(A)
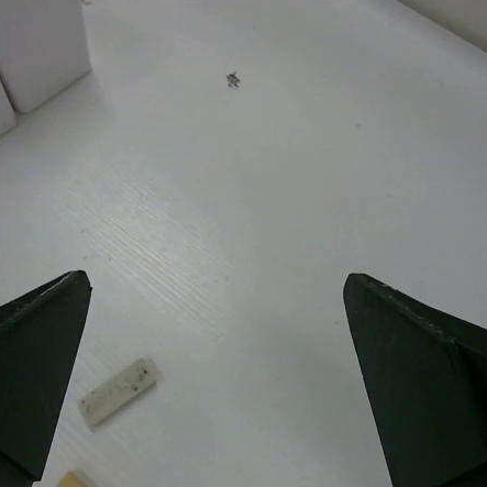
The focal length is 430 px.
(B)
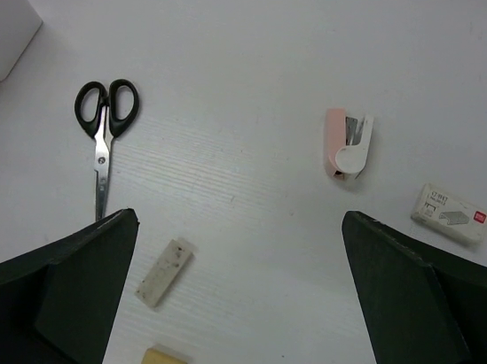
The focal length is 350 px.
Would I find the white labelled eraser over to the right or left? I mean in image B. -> right
